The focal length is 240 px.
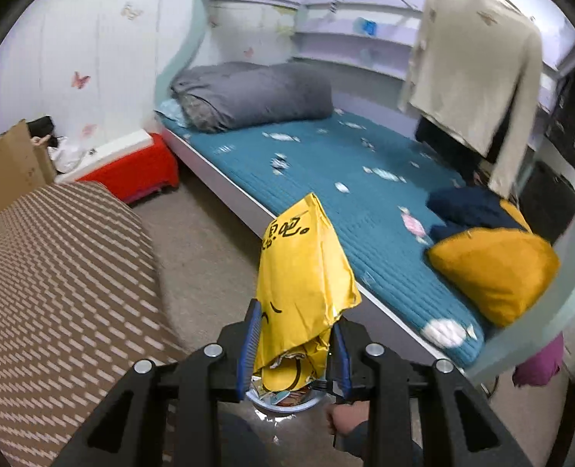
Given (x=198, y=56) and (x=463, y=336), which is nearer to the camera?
(x=463, y=336)

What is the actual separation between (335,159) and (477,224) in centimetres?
58.5

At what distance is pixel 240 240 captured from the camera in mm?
1128

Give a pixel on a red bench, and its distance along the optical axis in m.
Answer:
[135,169], 1.098 m

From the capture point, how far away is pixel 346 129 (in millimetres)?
1236

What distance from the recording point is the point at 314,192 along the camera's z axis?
27.95 inches

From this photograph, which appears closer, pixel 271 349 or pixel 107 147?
pixel 271 349

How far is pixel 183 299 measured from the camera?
866 mm

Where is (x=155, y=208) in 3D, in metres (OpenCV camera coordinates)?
(-0.787, -0.159, 1.259)

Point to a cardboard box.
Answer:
[9,166]

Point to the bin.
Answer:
(285,400)

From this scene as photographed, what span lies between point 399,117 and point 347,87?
1.515 ft

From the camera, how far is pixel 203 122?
958mm

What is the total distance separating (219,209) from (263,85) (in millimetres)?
713

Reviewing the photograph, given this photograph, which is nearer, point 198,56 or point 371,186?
point 371,186

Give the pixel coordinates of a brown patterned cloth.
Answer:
(59,277)

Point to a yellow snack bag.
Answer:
[303, 280]

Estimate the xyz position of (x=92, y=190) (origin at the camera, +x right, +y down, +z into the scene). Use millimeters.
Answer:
(-226, -53, 202)

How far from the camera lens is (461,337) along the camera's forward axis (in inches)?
14.07

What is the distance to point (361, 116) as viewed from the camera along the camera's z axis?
1.50m

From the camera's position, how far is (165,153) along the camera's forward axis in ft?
3.88

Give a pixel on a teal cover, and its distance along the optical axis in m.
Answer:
(348, 181), 0.783 m

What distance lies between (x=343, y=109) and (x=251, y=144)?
1.02 meters
